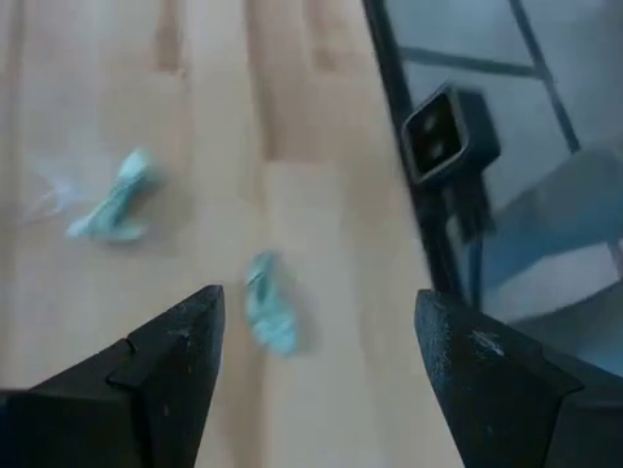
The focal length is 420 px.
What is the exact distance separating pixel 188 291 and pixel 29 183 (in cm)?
9.1

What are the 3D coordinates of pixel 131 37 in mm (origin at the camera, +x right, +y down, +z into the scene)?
(-107, -116, 243)

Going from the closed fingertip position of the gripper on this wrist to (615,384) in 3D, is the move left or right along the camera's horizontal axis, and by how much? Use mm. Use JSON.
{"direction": "right", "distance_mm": 41}

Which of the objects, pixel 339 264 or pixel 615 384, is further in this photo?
pixel 339 264

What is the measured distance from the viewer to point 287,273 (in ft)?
0.736

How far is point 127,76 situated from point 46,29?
50mm

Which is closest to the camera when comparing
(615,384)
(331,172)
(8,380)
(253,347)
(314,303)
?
(615,384)

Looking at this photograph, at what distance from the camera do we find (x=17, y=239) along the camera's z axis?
18.1 cm

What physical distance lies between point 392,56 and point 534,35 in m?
1.540

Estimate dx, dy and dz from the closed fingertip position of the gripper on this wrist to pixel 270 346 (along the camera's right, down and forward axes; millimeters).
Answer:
(-24, 36, 97)

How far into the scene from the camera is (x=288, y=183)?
245mm

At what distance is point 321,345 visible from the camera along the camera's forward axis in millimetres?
217

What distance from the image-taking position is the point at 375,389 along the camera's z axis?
0.219 metres

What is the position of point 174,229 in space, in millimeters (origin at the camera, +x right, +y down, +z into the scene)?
(-70, -2, 210)

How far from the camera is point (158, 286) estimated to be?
19.7 cm

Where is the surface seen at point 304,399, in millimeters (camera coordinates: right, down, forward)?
(-4, 81, 204)

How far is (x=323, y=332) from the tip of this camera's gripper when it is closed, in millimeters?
115

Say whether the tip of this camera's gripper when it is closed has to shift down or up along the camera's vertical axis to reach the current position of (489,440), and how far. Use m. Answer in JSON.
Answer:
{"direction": "down", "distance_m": 0.017}

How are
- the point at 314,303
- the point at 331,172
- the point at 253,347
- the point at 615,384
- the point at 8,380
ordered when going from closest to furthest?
1. the point at 615,384
2. the point at 8,380
3. the point at 253,347
4. the point at 314,303
5. the point at 331,172

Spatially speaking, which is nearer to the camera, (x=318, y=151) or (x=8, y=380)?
(x=8, y=380)

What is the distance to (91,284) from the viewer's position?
0.186 meters

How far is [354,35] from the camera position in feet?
1.039

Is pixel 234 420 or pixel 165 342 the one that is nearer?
pixel 165 342

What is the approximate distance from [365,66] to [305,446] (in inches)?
9.85

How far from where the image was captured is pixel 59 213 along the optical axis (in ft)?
0.628

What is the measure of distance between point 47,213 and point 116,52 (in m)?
0.105

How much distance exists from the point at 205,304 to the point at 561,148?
1.501 m
